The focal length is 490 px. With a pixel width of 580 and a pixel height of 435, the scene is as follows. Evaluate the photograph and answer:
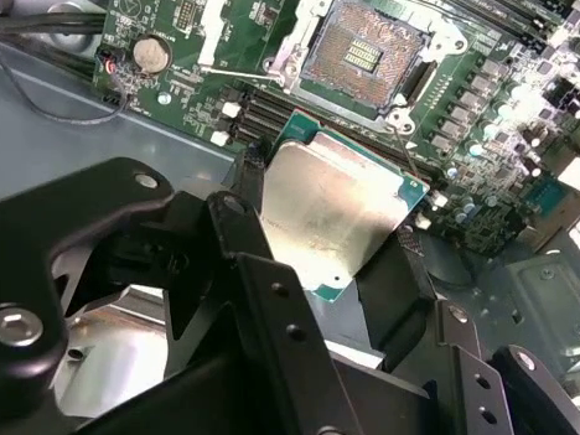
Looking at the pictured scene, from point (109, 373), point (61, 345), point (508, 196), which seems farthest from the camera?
point (109, 373)

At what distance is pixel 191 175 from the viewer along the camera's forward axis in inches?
11.36

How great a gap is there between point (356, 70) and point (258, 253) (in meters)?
0.217

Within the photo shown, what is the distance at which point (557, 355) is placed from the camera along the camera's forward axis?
25.0cm

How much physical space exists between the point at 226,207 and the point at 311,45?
0.196 m

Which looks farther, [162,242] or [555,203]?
[555,203]

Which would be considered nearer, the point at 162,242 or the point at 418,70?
the point at 162,242

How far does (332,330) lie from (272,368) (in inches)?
6.57

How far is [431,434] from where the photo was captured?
8.5 cm

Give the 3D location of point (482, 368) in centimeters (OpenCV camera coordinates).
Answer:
(3.9, 3.1, 9.9)

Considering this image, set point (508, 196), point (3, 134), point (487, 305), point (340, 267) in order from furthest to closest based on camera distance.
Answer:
point (508, 196), point (487, 305), point (3, 134), point (340, 267)

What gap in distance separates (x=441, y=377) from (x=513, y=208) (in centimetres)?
27.7

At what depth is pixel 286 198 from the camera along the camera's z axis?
146 millimetres

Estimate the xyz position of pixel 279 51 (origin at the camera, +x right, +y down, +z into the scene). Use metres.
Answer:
(-0.006, -0.094, 0.281)

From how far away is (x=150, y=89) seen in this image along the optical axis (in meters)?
0.305

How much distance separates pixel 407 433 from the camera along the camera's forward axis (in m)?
0.082

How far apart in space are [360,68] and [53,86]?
0.184 m

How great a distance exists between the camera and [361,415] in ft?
0.265

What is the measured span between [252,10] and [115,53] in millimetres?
83

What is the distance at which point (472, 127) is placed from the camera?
31.2cm

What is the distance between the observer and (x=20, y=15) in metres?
0.297

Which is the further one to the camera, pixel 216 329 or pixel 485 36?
pixel 485 36

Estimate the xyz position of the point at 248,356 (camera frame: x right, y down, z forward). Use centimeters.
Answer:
(-0.7, 2.2, 7.8)
